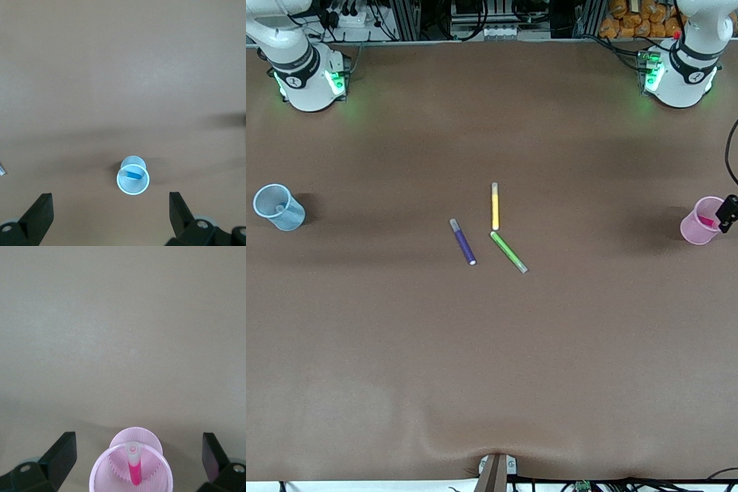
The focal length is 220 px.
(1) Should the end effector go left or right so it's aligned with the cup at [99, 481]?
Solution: left
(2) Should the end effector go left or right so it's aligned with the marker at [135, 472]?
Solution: left
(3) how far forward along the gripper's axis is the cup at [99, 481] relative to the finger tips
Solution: 8cm
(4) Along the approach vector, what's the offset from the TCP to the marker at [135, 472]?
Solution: 9cm
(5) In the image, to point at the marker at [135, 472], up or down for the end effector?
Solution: down
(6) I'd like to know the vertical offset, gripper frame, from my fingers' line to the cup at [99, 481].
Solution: down: 8cm
